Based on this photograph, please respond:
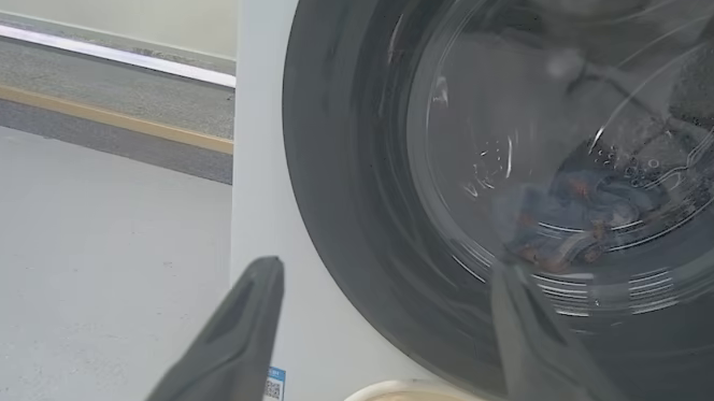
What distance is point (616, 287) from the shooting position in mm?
389

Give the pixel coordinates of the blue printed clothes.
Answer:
(575, 214)

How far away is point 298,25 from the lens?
13.58 inches

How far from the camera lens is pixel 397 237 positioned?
41.6 cm

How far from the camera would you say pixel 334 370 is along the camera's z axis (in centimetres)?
53.0

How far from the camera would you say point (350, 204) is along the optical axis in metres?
0.40

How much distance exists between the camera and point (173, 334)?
0.78 metres
